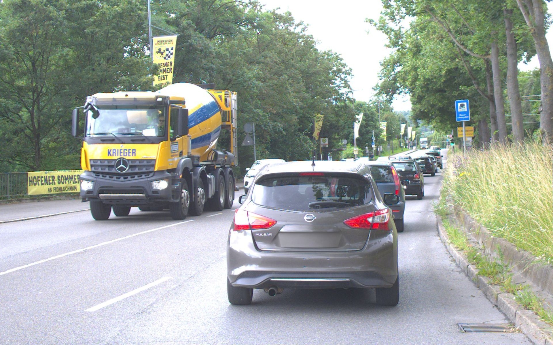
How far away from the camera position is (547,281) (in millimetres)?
10113

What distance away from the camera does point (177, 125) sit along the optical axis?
25.2 metres

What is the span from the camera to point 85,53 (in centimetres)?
4625

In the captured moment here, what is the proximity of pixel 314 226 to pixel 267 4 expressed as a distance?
6927 centimetres

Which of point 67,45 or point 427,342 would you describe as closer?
point 427,342

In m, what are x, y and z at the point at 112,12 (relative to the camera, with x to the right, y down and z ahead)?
(-7.05, -6.79, 42.91)

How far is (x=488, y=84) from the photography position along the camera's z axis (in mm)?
51982

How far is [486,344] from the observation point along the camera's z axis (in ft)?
27.0

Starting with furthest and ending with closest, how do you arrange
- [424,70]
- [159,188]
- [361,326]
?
1. [424,70]
2. [159,188]
3. [361,326]

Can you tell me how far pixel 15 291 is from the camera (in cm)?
1169

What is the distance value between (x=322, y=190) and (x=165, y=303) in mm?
2248

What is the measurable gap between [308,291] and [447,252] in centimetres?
725

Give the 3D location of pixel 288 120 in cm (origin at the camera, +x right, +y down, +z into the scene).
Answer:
(96, -338, 6889)

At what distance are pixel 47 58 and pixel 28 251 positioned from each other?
1104 inches

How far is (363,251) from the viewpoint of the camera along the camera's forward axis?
30.9 ft

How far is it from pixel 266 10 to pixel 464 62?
113 ft

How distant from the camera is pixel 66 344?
326 inches

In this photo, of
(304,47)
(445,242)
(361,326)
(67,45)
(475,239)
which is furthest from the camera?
(304,47)

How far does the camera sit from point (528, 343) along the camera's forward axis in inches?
326

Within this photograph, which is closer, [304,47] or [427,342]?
[427,342]

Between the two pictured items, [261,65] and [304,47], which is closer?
[261,65]

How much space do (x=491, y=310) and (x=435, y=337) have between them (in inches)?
66.2

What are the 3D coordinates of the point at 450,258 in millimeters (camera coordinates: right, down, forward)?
(2717, 1375, 15294)
